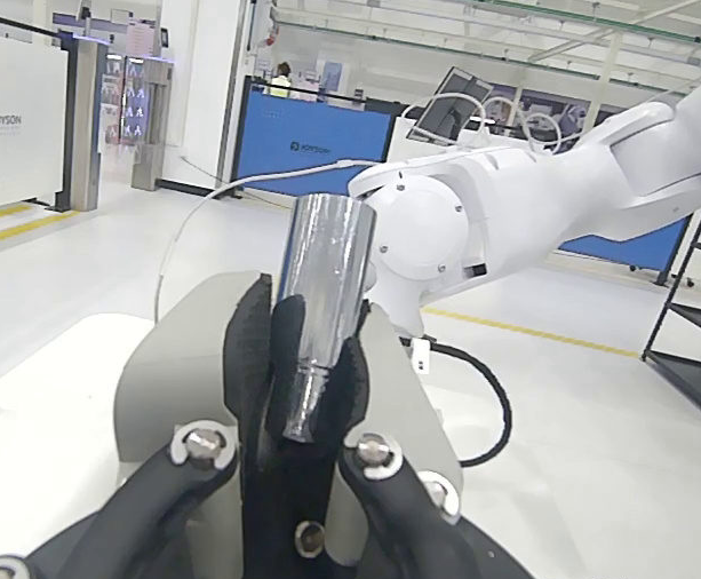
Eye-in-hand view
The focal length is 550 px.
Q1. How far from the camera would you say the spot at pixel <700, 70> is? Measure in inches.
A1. 240.5 in

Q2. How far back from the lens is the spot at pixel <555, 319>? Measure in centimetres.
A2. 363.1 cm

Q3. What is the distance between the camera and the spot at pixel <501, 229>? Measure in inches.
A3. 16.9 in

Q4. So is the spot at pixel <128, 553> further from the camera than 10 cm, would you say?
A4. no

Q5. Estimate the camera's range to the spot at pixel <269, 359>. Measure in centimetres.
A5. 11.8 cm

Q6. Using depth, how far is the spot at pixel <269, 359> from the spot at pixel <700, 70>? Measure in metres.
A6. 7.315 m

